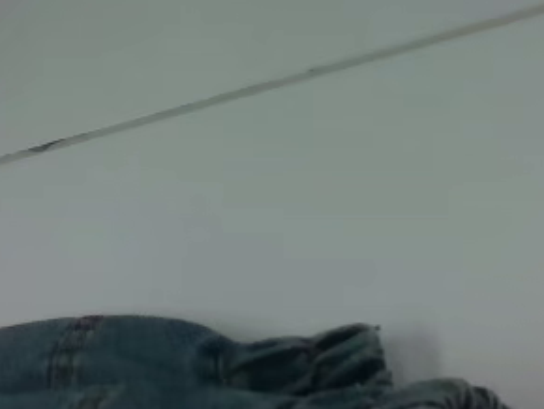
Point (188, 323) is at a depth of 0.325 m.
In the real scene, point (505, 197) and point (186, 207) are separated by 0.111 m, point to point.
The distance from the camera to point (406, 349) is 0.306 m.
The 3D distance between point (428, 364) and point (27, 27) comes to 0.294 m.
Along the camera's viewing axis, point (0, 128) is 0.470 m out.
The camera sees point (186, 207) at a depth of 0.383 m.
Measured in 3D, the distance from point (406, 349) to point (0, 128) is 0.232 m.
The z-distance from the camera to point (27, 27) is 0.519 m.
